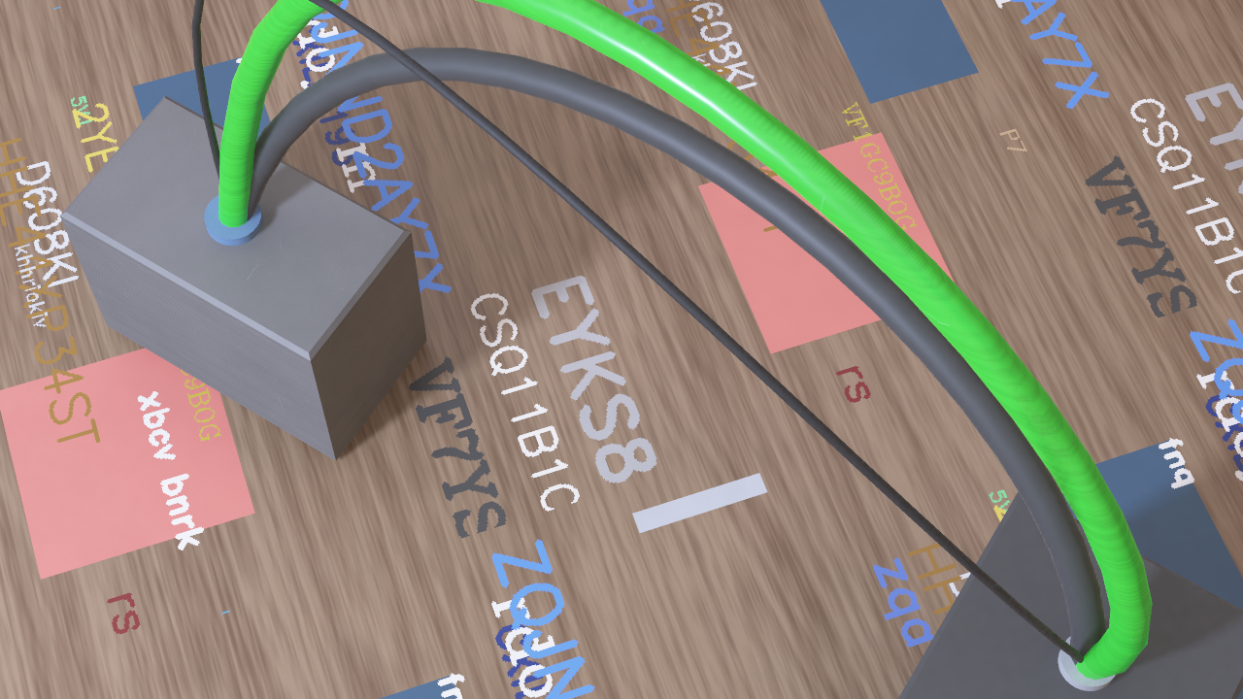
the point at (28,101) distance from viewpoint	0.999 m
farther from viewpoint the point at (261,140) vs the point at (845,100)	the point at (845,100)
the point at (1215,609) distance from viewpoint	0.746 m
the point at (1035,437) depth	0.636 m
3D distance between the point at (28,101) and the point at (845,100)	0.392 m
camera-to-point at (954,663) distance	0.735 m
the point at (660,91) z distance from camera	1.007 m
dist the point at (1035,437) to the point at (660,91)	0.414 m
